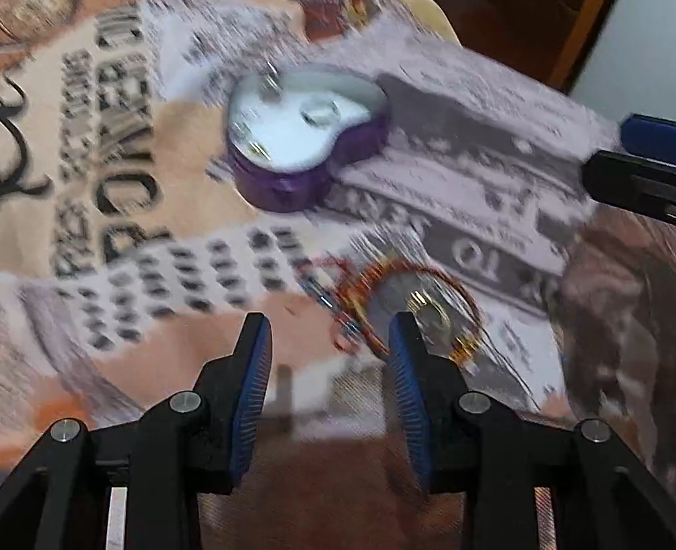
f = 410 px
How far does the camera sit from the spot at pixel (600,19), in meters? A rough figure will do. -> Around 0.82 meters.
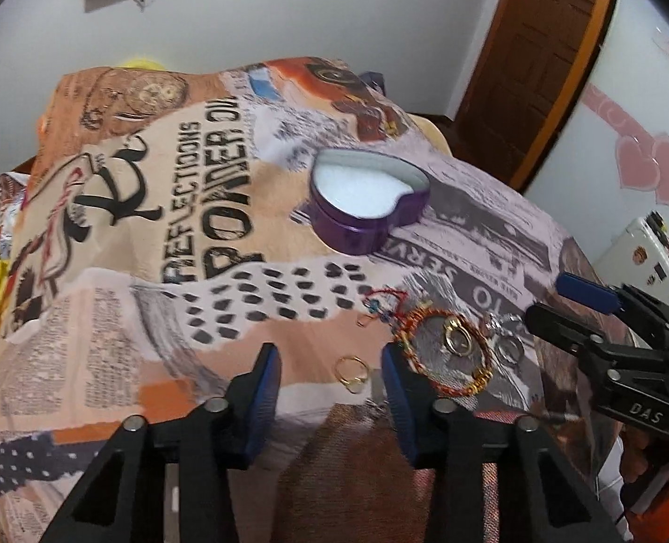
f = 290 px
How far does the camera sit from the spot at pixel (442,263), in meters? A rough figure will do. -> Around 0.20 meters.
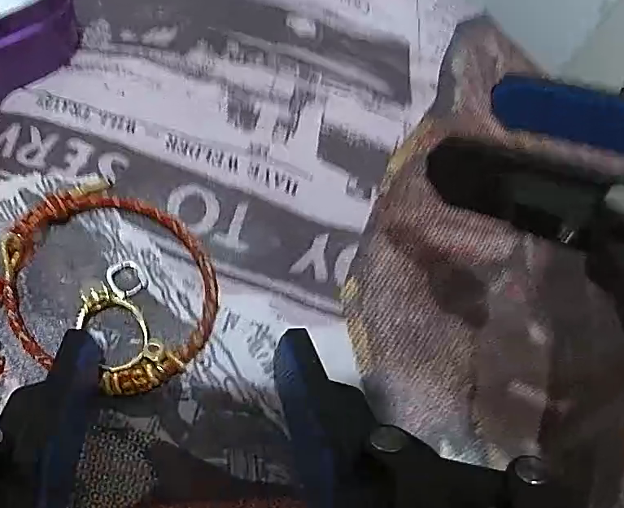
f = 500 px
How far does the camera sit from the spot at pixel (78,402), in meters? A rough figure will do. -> Around 0.09 meters.
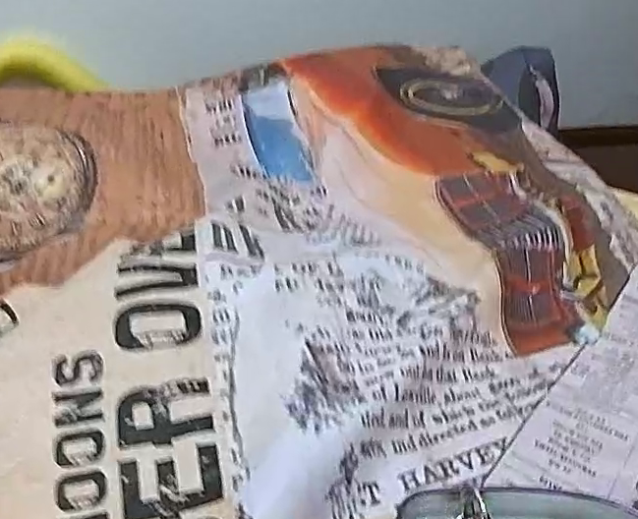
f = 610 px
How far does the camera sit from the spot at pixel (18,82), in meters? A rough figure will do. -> Around 1.10 meters.
